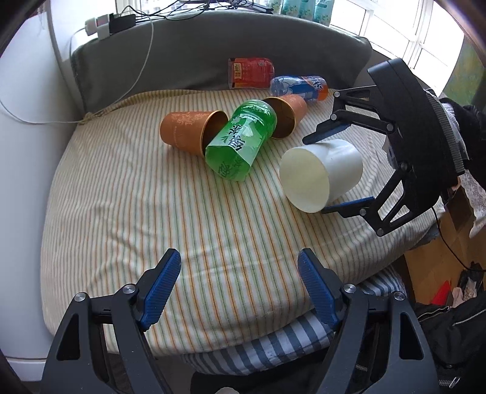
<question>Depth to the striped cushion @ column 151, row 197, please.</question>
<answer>8.7in</answer>
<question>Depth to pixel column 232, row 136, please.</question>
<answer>7.9in</answer>
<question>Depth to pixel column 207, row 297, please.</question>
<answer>6.5in</answer>
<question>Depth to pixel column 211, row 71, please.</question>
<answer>14.1in</answer>
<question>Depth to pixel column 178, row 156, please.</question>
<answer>10.2in</answer>
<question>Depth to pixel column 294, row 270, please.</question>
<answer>7.2in</answer>
